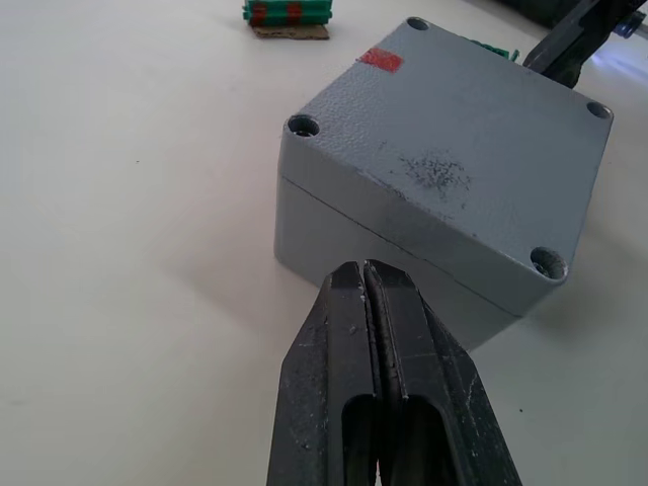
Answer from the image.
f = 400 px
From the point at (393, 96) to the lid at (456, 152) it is one inch.
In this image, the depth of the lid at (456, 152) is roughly four inches.
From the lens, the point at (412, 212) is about four inches away.
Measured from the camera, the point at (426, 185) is four inches away.
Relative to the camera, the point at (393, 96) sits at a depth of four inches.
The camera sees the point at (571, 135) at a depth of four inches.
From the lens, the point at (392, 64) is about five inches away.
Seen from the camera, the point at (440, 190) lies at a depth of four inches.
